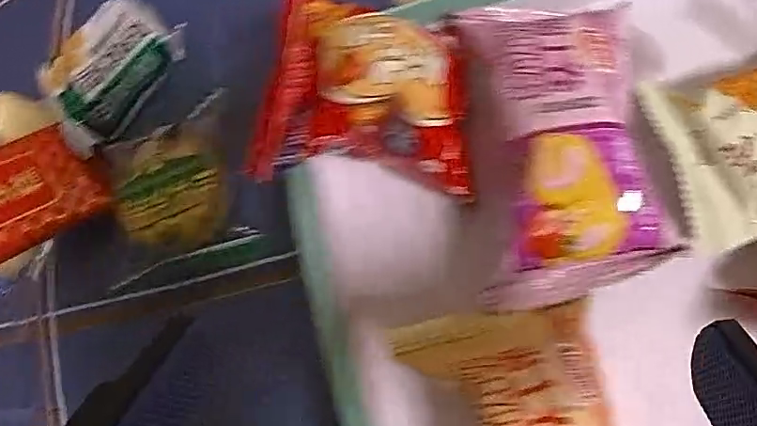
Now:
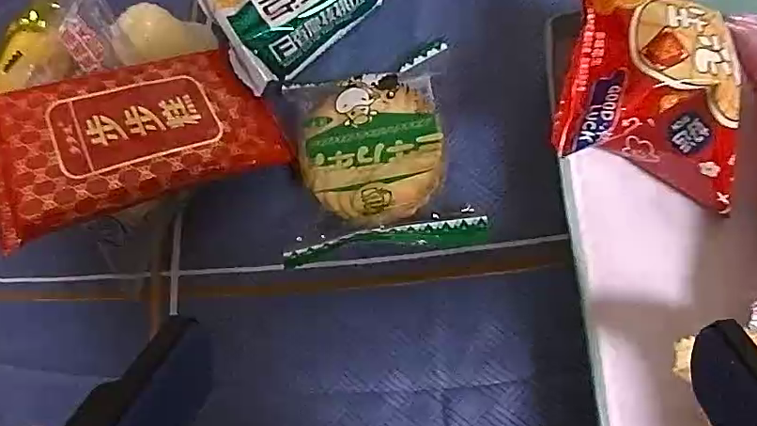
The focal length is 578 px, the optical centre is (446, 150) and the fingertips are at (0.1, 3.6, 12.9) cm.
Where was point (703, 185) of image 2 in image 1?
[437, 180]
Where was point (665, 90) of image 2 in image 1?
[348, 106]
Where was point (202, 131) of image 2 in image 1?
[43, 196]
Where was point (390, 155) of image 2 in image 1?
[174, 194]
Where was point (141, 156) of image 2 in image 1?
out of view
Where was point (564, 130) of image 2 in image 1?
[262, 159]
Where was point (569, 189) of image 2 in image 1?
[294, 208]
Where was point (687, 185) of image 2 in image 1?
[428, 181]
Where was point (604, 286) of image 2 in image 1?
[359, 284]
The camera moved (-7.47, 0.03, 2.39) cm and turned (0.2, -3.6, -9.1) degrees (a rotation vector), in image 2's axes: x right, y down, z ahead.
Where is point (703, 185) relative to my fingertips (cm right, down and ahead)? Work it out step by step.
In image 1: (437, 180)
Lens distortion: too large to triangulate
Depth ≈ 17.1 cm
Right of the camera ≈ 8.2 cm
Down from the camera ≈ 1.1 cm
From the fingertips = (right, down, depth) - fingertips = (8.2, 1.1, 17.1) - (0.1, 3.6, 12.9) = (8.1, -2.5, 4.2) cm
Between the fingers? no
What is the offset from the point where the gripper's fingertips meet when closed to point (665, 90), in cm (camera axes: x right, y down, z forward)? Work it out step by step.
In image 1: (348, 106)
Lens distortion: small
Corrected for the turn = (348, 106) rotated by (-0.2, 3.6, 9.1) degrees = (393, 96)
Shift in x = 393 - 665 = -272 px
Pixels from centre = 393 - 446 = -53 px
Depth = (focal length * move right - pixels from centre * move ahead) / shift = (578 * (-7.47) - (-53) * 2.39) / (-272) = (-4317.66 - (-126.67)) / (-272) = -4190.99 / (-272) = 15.4 cm
Right of the camera ≈ 6.2 cm
Down from the camera ≈ -1.7 cm
From the fingertips = (right, down, depth) - fingertips = (6.2, -1.7, 15.4) - (0.1, 3.6, 12.9) = (6.1, -5.3, 2.5) cm
Between the fingers? no
